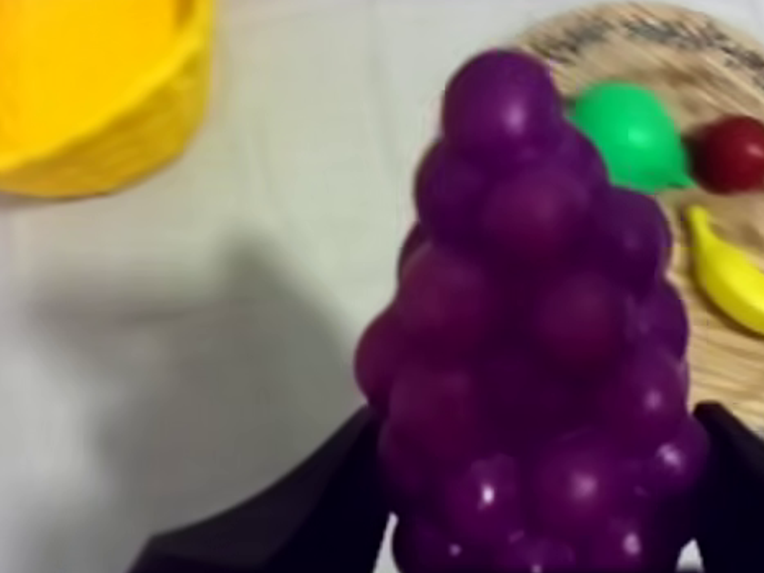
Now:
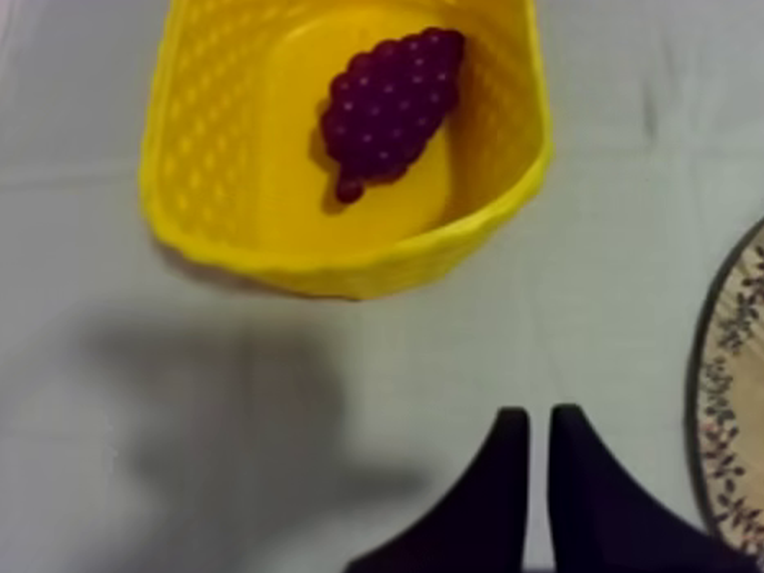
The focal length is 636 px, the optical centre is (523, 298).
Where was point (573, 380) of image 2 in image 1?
[302, 237]
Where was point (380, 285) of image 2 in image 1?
[103, 173]
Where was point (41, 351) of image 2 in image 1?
out of view
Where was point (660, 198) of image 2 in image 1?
[383, 48]
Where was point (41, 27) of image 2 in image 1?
out of view
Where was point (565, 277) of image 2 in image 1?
[288, 138]
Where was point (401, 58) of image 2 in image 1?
out of view
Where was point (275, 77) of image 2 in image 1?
[31, 8]
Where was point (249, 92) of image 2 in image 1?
[6, 27]
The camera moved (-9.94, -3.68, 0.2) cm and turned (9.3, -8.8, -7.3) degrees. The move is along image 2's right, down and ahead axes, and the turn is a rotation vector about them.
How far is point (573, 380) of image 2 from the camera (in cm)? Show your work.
Same point in image 1: (302, 237)
Lens distortion: too large to triangulate
Estimated depth ~ 36.4 cm
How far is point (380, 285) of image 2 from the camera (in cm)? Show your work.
Same point in image 1: (103, 173)
Lens distortion: too large to triangulate
Estimated depth ~ 31.9 cm
